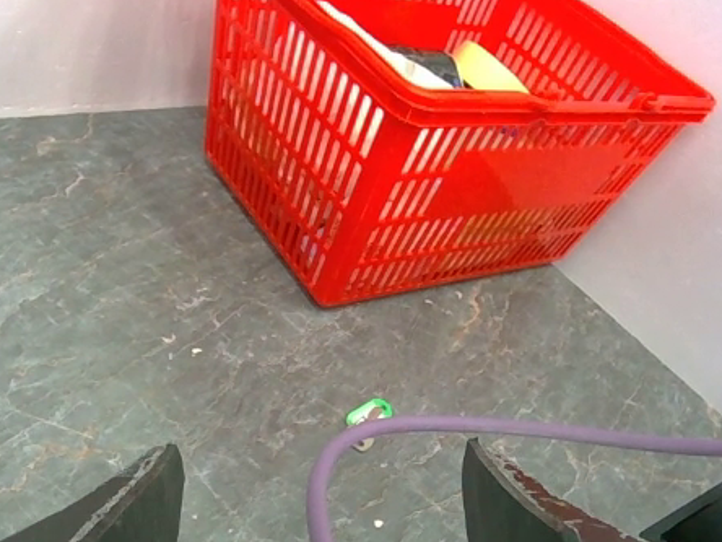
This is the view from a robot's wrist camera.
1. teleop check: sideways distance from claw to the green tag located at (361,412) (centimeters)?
right 2.8 centimeters
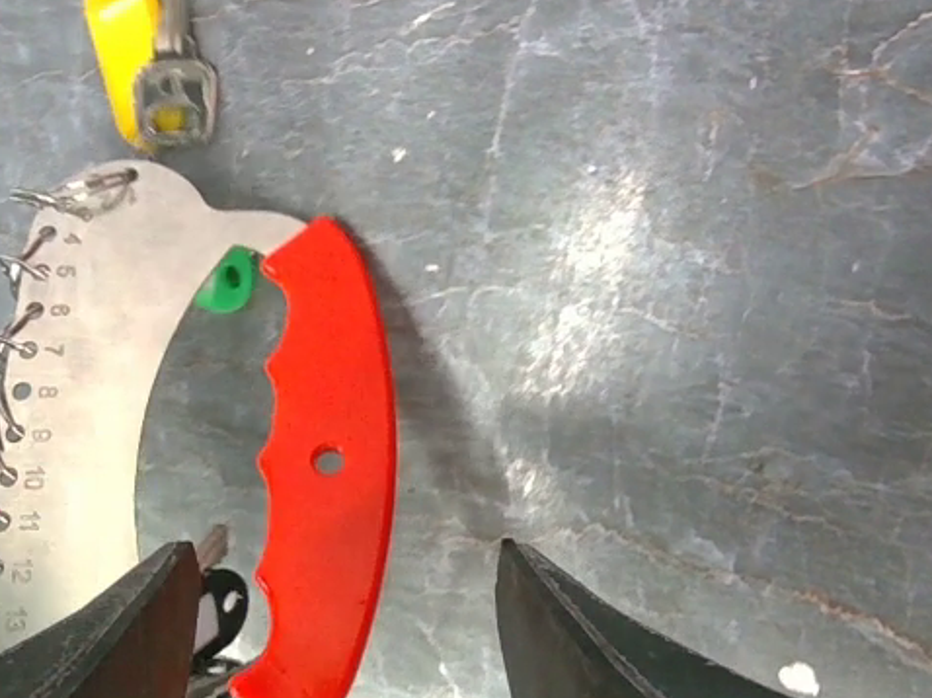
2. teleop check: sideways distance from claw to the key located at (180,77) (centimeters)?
left 4.1 centimeters
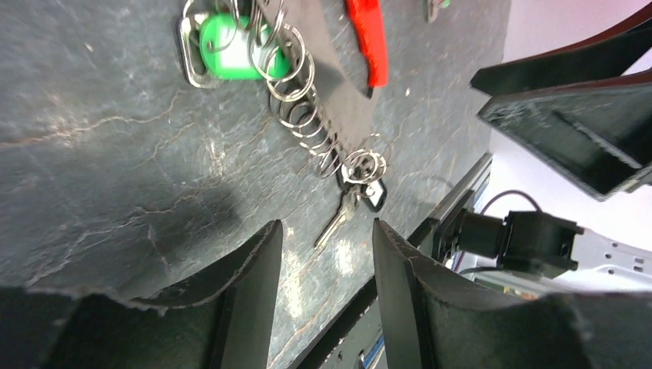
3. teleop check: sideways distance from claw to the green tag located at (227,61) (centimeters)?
left 3.6 centimeters
